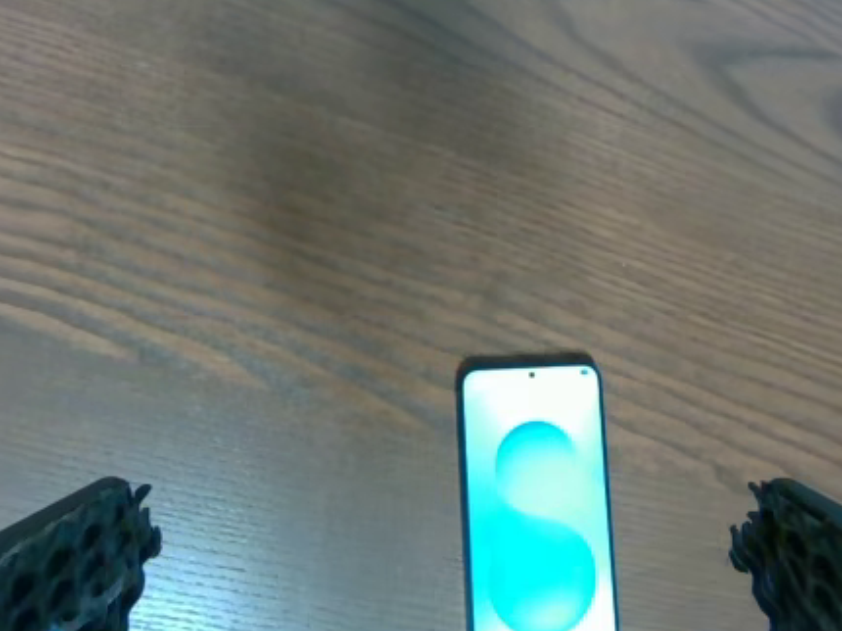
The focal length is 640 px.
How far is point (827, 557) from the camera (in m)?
0.077
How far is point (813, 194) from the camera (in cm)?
39.0
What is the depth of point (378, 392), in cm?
30.8
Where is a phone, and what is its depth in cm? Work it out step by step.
Location: (537, 520)
Endpoints: (463, 504), (608, 497)
Apparent size = √((608 - 463)² + (504 - 497)²) = 145 px
Real size ≈ 7.4 cm
Distance from the camera = focal length · real size / apparent size = 640 · 7.4 / 145 = 32.7 cm
